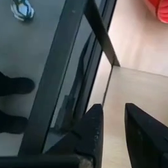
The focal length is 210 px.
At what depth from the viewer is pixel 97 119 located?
0.277ft

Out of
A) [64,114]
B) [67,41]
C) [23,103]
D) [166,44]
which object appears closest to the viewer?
[67,41]

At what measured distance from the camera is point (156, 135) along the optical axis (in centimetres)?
7.1

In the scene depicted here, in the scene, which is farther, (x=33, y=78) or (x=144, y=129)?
(x=33, y=78)

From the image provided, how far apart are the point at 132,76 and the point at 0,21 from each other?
137.4 centimetres

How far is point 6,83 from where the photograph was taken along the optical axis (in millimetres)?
1199

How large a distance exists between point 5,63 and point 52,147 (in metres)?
1.335

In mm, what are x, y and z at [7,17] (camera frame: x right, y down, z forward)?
(-502, -437, 1384)

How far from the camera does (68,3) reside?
0.101 meters

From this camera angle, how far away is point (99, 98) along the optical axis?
270 mm

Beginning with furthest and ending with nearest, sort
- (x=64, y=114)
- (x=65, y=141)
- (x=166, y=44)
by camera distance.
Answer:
(x=166, y=44), (x=64, y=114), (x=65, y=141)

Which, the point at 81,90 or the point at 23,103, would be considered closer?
the point at 81,90

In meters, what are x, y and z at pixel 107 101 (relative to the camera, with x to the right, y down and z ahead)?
(0.025, 0.018, 0.222)

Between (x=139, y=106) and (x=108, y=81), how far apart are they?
0.041 metres

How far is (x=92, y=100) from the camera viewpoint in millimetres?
273

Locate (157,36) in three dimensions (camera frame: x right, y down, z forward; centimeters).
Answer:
(9.6, -6.2, 26.6)

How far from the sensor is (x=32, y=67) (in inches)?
49.69

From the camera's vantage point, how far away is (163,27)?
0.266 metres

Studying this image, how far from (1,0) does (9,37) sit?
29.6cm

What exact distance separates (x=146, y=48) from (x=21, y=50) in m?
1.149

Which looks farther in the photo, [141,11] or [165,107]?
[141,11]

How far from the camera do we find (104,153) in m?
0.212

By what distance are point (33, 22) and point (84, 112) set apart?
1.189 metres
